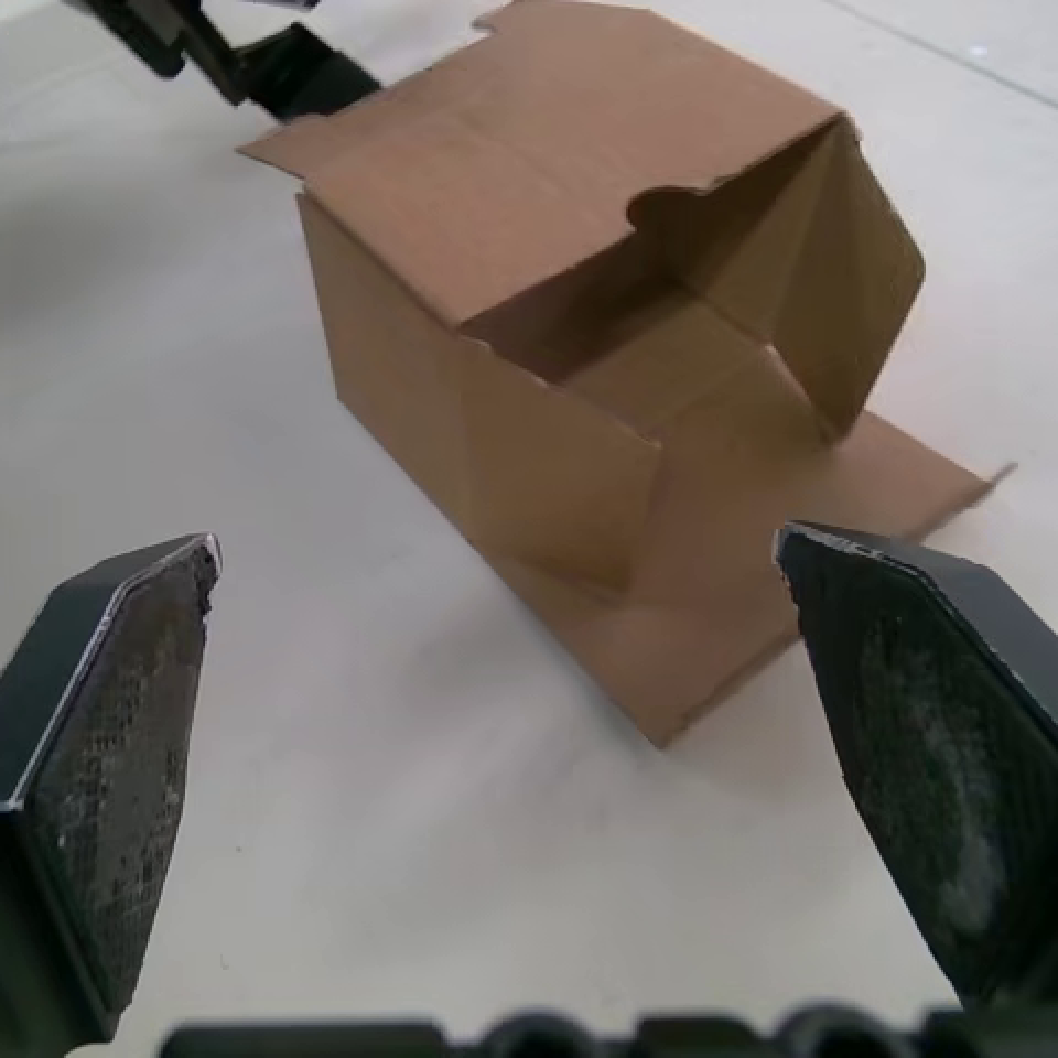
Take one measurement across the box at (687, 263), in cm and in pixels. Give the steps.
Physical span ≈ 12.9 cm
Endpoints: (414, 477), (855, 133)
Span in the image = √((855 − 414)² + (477 − 133)²) = 559 px
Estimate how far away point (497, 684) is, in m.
0.200
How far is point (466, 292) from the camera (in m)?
0.175
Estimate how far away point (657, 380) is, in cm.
24.1
